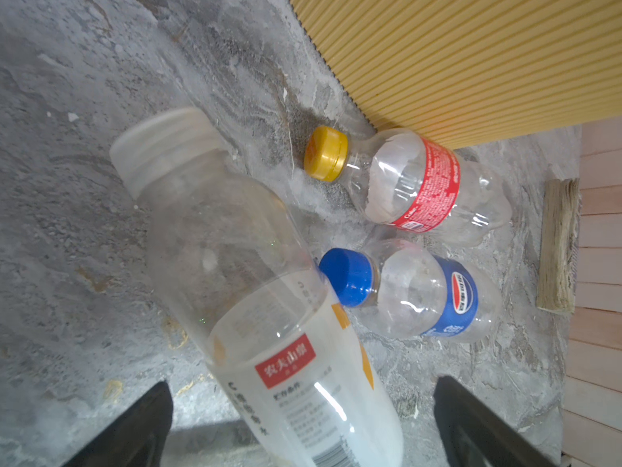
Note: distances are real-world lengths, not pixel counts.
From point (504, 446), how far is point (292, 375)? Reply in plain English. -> 6.4 centimetres or so.
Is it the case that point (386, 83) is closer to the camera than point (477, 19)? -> no
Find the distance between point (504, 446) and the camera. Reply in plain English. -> About 6.4 centimetres from the camera.
